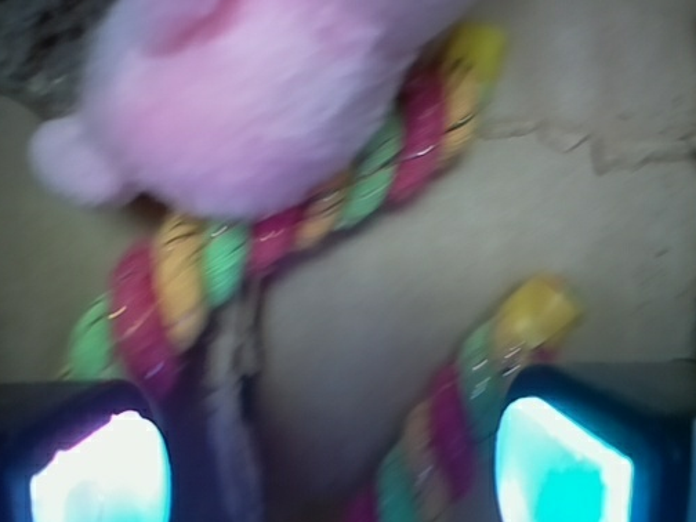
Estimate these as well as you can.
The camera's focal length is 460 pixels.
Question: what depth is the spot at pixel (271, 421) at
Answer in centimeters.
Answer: 8.7 cm.

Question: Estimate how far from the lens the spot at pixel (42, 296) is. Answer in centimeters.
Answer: 8.4 cm.

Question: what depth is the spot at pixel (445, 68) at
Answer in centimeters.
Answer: 8.5 cm.

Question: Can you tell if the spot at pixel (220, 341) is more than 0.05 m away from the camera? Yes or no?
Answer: Yes.

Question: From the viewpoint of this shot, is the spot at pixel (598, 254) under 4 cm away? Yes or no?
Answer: No.

